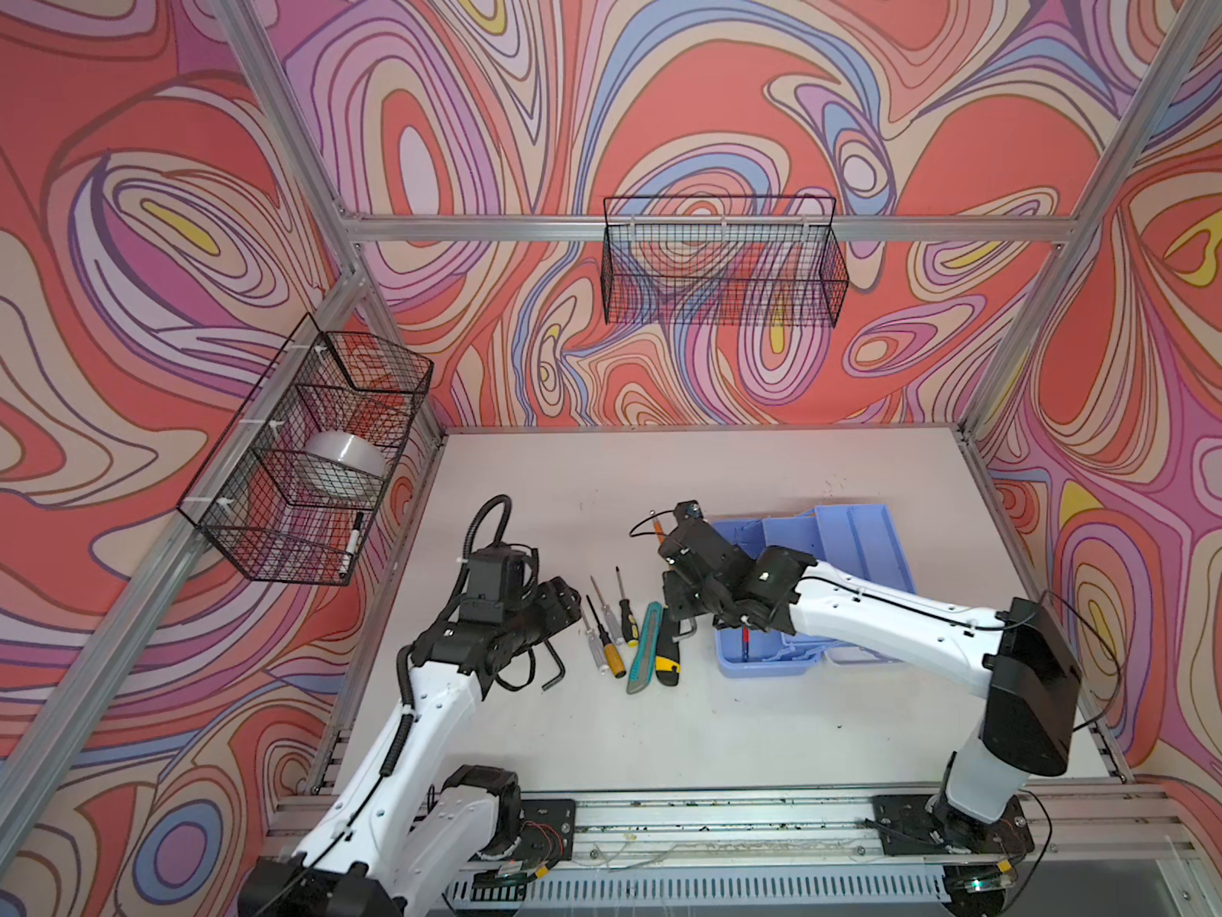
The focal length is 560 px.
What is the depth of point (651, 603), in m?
0.959
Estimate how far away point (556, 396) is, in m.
1.218
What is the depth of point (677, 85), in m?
0.800
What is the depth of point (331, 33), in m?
0.734
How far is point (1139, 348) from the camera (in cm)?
81.2
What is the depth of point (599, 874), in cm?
71.6
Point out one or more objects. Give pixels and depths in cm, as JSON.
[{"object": "grey duct tape roll", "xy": [353, 450], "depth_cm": 75.2}]
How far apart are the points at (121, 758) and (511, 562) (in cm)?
41.9
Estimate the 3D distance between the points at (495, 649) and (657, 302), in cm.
71.2
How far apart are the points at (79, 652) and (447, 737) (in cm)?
35.3
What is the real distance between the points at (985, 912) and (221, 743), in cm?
95.8
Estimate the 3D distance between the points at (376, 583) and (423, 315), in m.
0.507
